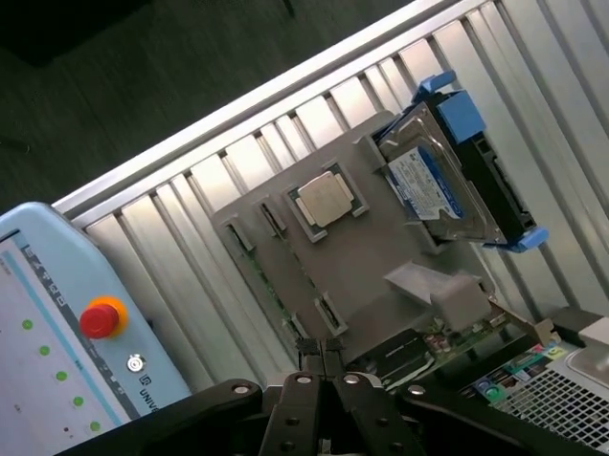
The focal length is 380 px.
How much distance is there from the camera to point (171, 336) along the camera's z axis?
1.226 ft

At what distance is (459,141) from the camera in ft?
0.73

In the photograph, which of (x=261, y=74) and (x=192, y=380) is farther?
(x=261, y=74)

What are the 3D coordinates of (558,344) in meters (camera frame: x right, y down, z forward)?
(0.240, 0.111, 0.352)

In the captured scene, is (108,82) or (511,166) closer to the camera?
(511,166)

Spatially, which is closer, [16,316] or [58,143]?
[16,316]

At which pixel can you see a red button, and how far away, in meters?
(102,315), 0.315 meters

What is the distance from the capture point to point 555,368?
0.33 metres

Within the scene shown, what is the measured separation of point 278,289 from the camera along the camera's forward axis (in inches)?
14.55

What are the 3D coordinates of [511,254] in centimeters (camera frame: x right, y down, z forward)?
(21.4, 2.8, 38.8)

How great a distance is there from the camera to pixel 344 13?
123.3 centimetres

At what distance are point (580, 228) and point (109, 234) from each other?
18.99 inches

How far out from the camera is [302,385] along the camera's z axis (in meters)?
0.10

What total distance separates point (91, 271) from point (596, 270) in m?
0.50

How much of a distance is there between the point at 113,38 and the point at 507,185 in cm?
134.4

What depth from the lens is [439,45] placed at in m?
0.38

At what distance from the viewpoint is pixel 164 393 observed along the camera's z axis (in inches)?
13.36

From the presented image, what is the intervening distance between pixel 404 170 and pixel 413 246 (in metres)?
0.09
